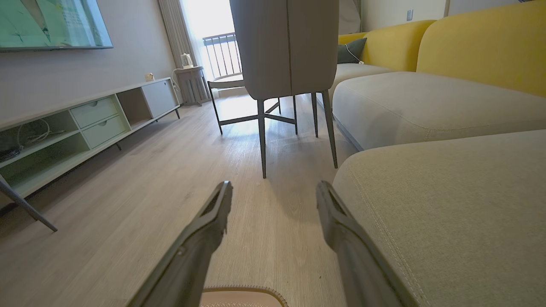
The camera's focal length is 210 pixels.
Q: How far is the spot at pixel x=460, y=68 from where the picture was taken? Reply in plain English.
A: Looks like 116 centimetres.
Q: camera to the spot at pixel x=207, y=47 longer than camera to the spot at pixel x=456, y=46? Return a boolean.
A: true
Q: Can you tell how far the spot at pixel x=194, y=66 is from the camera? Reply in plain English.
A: Around 359 centimetres.
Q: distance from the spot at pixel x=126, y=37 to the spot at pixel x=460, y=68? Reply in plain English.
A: Looks like 332 centimetres.
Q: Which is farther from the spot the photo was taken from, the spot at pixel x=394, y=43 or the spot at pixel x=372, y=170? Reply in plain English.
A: The spot at pixel x=394, y=43, it's more distant.
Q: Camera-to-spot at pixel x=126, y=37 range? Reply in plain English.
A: Roughly 254 centimetres from the viewpoint.
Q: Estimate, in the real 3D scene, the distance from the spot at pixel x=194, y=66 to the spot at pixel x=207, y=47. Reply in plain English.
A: 44 centimetres or so.
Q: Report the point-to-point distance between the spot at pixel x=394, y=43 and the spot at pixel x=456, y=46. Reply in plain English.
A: Looks like 68 centimetres.
